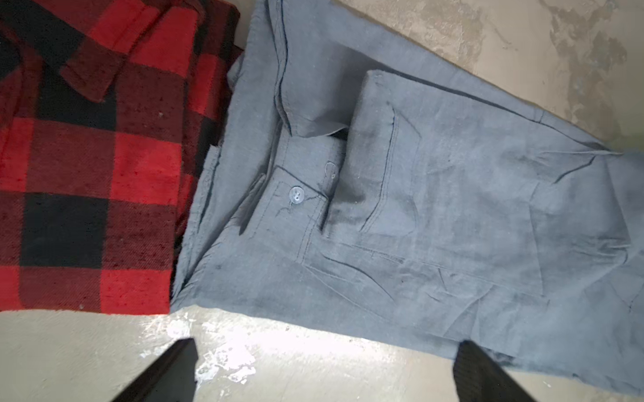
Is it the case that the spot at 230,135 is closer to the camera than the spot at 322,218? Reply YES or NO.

YES

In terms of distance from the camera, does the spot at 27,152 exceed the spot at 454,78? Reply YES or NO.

NO

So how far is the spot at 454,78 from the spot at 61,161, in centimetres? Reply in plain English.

The segment joining the spot at 454,78 and the spot at 61,161 has a length of 29.9 cm.

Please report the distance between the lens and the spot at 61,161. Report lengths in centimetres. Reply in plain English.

The spot at 61,161 appears at a camera distance of 16.6 cm.

